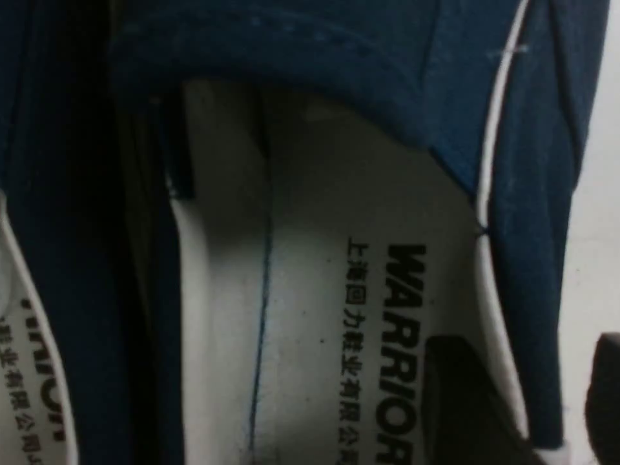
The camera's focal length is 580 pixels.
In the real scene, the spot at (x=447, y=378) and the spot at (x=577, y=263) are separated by 7 centimetres, point to point.
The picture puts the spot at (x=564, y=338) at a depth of 15 centimetres.
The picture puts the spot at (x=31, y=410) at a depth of 17 centimetres.
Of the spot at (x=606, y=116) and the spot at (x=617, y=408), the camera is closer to the spot at (x=617, y=408).
